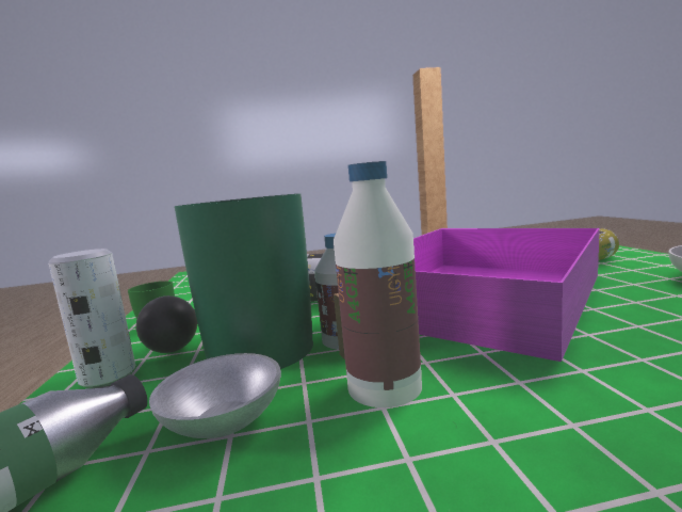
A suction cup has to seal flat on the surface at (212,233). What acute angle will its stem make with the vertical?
roughly 89°
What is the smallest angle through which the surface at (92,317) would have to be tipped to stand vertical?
roughly 0°
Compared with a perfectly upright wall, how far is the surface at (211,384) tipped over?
roughly 42°
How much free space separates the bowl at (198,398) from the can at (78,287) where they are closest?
roughly 105 millimeters
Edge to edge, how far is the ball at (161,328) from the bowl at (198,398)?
roughly 105 millimeters
